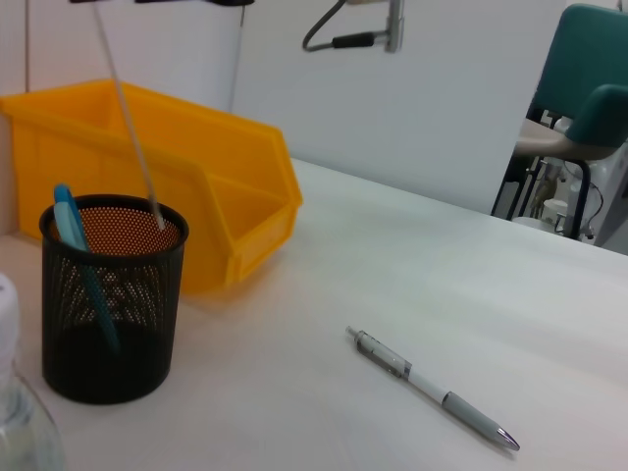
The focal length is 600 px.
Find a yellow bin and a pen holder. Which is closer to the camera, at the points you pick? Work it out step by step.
Yellow bin: pixel (221, 167), depth ≈ 56.0 cm
Pen holder: pixel (133, 262), depth ≈ 32.1 cm
Depths: 32.1 < 56.0
Answer: pen holder
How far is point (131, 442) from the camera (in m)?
0.338
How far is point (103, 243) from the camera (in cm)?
38.8
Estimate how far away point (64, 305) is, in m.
0.334
